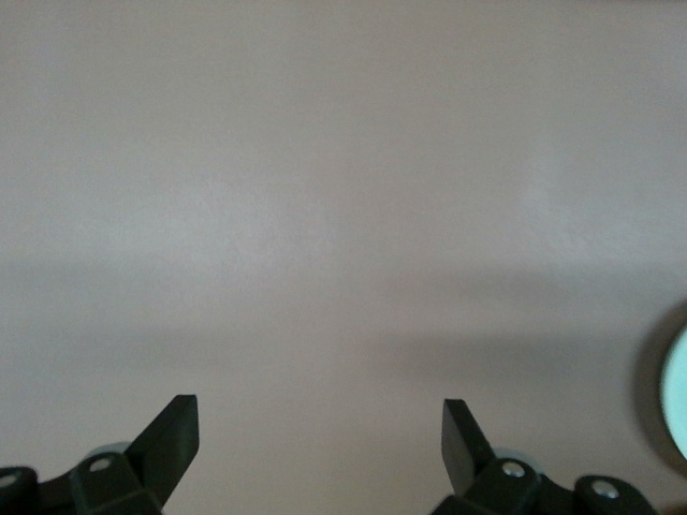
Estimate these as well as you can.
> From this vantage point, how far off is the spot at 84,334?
About 42.8 cm
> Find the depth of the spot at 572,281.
About 40.5 cm
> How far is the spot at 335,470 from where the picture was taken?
About 41.9 cm
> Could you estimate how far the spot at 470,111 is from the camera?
About 40.7 cm
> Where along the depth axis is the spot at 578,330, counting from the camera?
About 40.6 cm
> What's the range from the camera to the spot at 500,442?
About 41.1 cm
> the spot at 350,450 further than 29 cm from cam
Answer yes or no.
Yes
